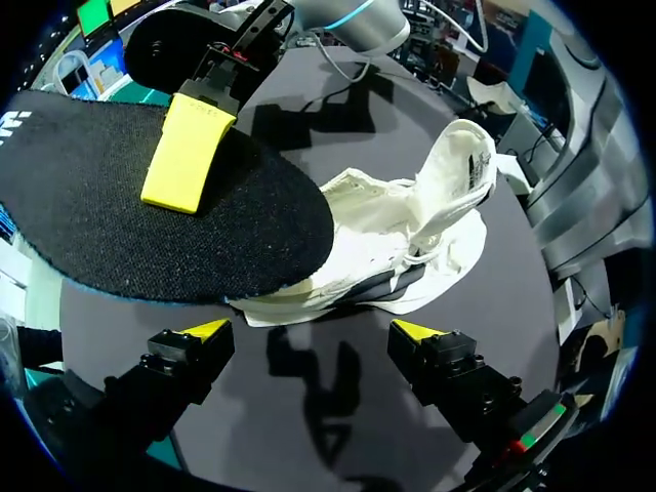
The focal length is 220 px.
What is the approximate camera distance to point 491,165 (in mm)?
78

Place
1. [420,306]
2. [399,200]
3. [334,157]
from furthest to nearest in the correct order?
[334,157] → [420,306] → [399,200]

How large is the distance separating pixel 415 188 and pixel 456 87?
10.829 feet

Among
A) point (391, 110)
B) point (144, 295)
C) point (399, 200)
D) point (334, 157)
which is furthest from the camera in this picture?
point (391, 110)

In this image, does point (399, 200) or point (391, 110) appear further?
point (391, 110)

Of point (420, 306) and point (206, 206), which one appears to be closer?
point (206, 206)

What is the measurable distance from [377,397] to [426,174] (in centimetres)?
21.0

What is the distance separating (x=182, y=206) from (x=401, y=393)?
240 millimetres

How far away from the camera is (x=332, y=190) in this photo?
0.149 metres

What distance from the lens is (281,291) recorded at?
141mm

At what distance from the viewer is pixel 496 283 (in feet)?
0.721

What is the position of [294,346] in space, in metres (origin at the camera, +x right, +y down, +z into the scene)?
(-0.026, 0.102, 0.199)

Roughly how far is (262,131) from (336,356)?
35.5 centimetres

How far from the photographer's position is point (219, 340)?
8.3cm

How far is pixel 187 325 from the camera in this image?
0.204m

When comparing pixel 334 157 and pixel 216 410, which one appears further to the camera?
pixel 334 157

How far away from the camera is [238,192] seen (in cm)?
8.2

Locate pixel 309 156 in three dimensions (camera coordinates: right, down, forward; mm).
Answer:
(-17, -131, 302)

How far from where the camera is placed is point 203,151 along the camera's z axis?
0.062 meters

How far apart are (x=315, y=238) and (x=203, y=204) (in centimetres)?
5.1

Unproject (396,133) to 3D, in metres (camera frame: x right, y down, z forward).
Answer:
(0.132, -0.196, 0.328)

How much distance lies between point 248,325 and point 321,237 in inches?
6.17

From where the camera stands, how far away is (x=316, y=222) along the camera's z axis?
10.4cm
